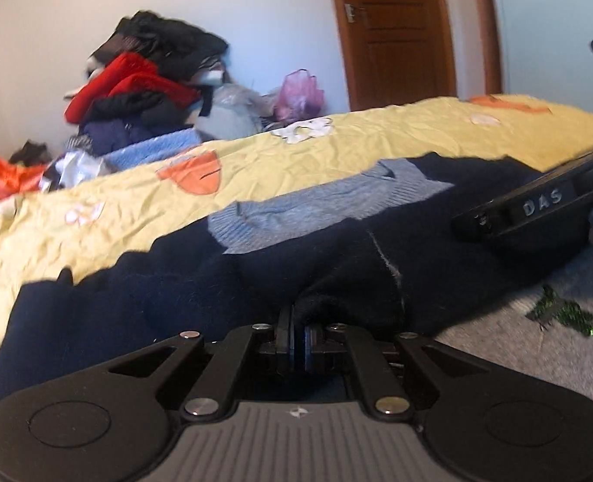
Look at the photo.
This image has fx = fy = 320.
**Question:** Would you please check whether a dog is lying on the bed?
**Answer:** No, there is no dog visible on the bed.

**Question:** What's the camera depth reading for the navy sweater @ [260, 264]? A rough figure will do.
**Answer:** I'd say 17cm.

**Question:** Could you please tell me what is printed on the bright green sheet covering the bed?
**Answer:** The sheet is actually yellow, with orange and white shapes printed on it.

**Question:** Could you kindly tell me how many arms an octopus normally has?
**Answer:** An octopus normally has eight arms.

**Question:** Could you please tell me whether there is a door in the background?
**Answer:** Yes, there is.

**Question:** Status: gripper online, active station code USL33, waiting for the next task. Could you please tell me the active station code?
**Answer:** It is USL33.

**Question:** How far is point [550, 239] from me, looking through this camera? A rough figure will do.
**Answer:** 15cm from the camera.

